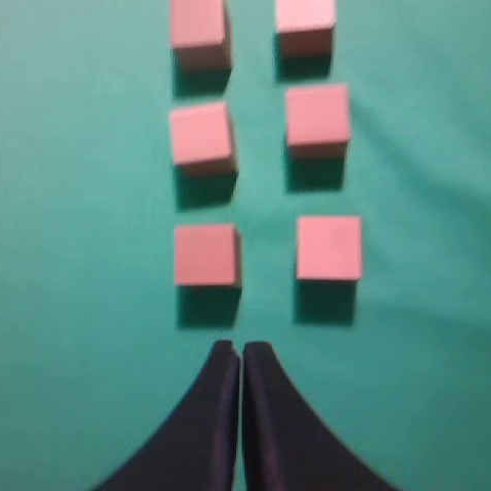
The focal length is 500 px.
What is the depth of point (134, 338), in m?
0.273
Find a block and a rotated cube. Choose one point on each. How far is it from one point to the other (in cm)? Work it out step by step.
Block: pixel (328, 240), depth ≈ 23.8 cm
Rotated cube: pixel (202, 128), depth ≈ 25.8 cm
Gap in the image plane ≈ 8.4 cm
Depth gap = 25.8 − 23.8 = 2.0 cm
Straight-line distance = √(gap in the image plane² + depth gap²) = √(8.4² + 2.0²) = 8.6 cm
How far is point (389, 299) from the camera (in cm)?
25.8
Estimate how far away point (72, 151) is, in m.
0.296
